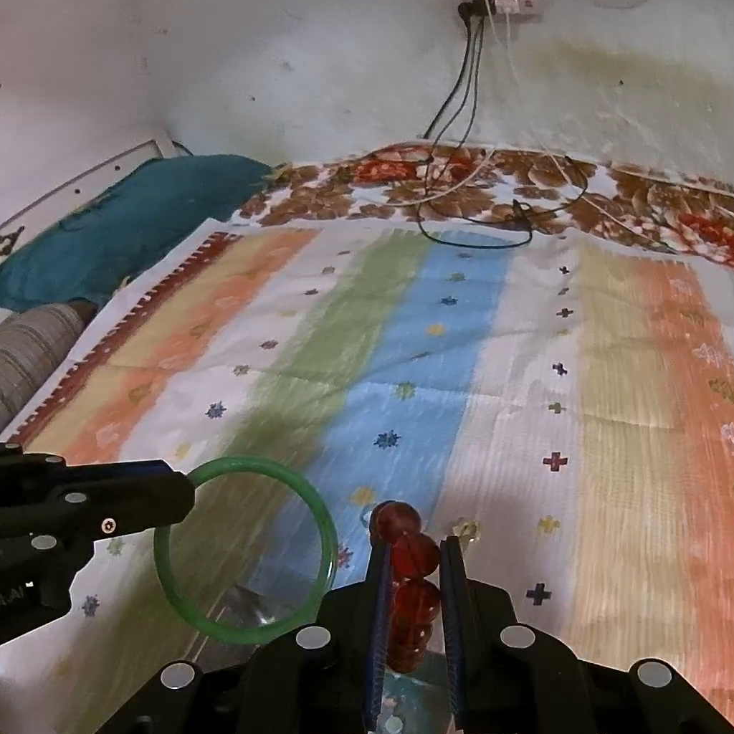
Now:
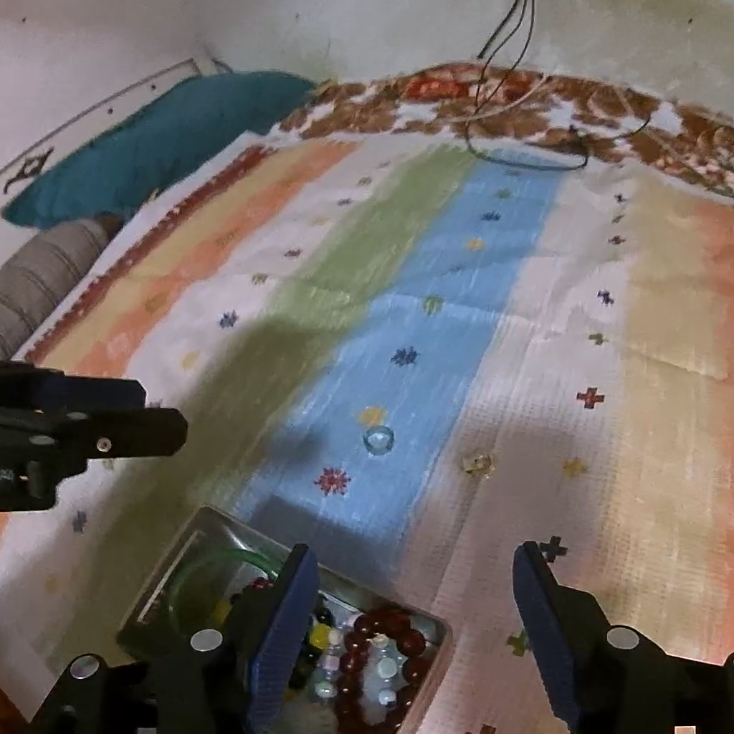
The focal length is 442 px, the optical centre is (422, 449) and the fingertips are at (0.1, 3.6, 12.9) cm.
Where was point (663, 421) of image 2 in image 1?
[621, 474]
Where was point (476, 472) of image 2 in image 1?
[463, 537]
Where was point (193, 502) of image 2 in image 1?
[204, 587]
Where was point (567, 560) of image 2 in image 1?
[551, 602]
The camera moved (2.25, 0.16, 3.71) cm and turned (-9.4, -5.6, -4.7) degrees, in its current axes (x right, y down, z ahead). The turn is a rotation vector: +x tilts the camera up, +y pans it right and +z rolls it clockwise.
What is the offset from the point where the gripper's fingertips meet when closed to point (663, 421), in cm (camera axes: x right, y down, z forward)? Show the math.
Same point in image 1: (621, 474)
Lens distortion: too large to triangulate
Depth: about 27.8 cm
Right of the camera: about 17.0 cm
Down from the camera: about -2.0 cm
From the fingertips = (right, down, depth) - fingertips = (17.0, -2.0, 27.8) - (0.1, 3.6, 12.9) = (16.9, -5.6, 14.9) cm
If I closed now, would that point be between the fingertips? no
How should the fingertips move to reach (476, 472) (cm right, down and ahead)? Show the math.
Same point in image 1: (463, 537)
Lens distortion: small
Corrected for the turn = (463, 537) rotated by (9.4, 5.6, 4.7) degrees = (502, 469)
Shift in x = 502 - 476 = 26 px
Pixels from centre = 502 - 422 = 80 px
Depth = (focal length * move right - pixels from centre * move ahead) / shift = (442 * 2.25 - 80 * 3.71) / 26 = (994.5 - 296.8) / 26 = 697.7 / 26 = 26.8 cm
Right of the camera = (x - centre x) * depth / focal length = (476 - 422) * 26.8 / 442 = 3.3 cm
Down from the camera = (y - centre y) * depth / focal length = (472 - 449) * 26.8 / 442 = 1.4 cm
From the fingertips = (right, down, depth) - fingertips = (3.3, 1.4, 26.8) - (0.1, 3.6, 12.9) = (3.2, -2.2, 13.9) cm
If I closed now, would that point be between the fingertips? no
